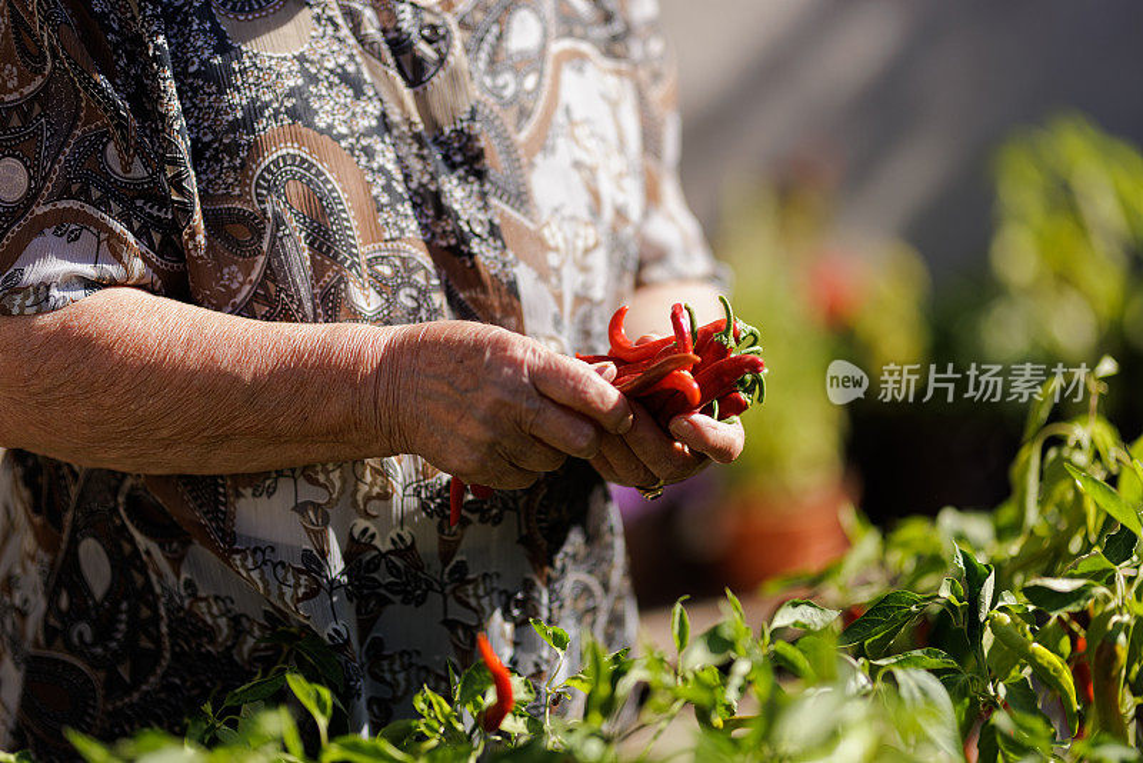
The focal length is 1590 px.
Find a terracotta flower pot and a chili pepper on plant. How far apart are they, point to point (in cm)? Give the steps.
Terracotta flower pot: at (782, 535), depth ≈ 217.5 cm
Chili pepper on plant: at (1039, 665), depth ≈ 81.5 cm
Offset in the image plane ≈ 8.1 cm
Depth offset = 217.5 - 81.5 = 136.0 cm
Total distance = √(offset in the image plane² + depth offset²) = √(8.1² + 136.0²) = 136.2 cm
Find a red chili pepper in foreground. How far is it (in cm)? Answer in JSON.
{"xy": [716, 383], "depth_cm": 91.4}
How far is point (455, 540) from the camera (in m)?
1.00
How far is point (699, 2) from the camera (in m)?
2.57
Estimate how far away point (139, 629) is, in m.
1.01
